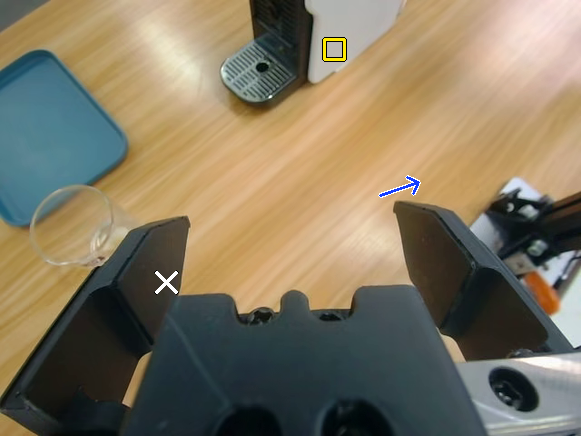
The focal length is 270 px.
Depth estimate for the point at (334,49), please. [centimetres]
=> 33.4 centimetres
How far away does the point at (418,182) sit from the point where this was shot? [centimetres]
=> 33.9 centimetres
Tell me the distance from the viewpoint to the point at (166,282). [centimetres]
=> 10.1 centimetres
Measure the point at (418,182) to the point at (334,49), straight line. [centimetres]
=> 19.5 centimetres
